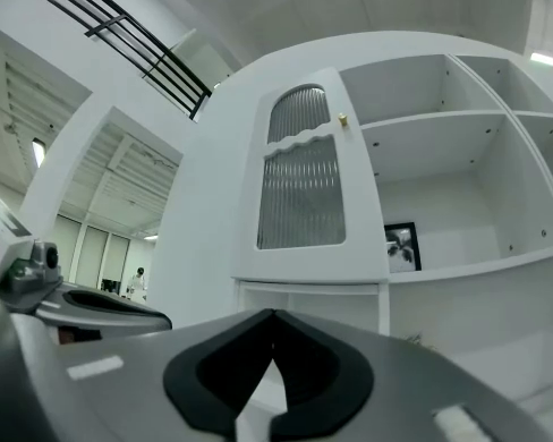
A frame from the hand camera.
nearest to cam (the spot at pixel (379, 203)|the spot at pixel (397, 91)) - The spot at pixel (379, 203)
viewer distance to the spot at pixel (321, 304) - 45.5 cm
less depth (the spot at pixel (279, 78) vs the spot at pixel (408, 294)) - The spot at pixel (408, 294)
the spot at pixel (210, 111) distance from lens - 156.6 cm
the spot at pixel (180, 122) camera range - 141.3 cm
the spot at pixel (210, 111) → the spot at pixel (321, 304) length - 196.7 cm
